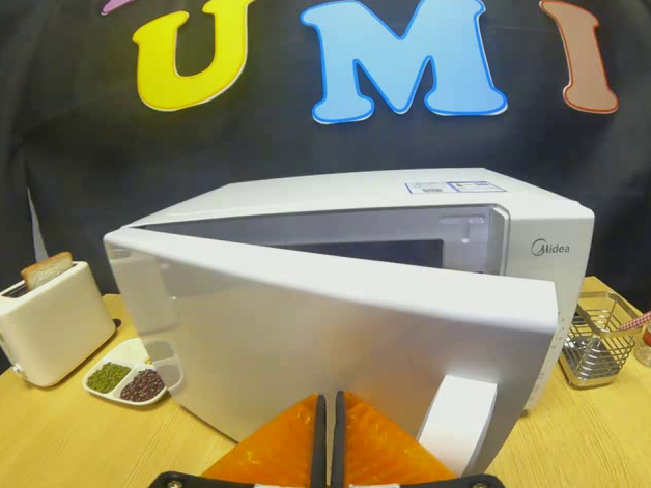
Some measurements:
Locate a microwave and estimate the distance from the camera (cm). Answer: (350, 302), 12 centimeters
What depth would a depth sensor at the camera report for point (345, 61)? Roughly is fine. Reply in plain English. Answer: The distance between the camera and point (345, 61) comes out to 53 centimeters.
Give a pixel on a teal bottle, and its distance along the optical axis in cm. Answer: The camera can't see the teal bottle from here.
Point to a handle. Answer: (459, 421)
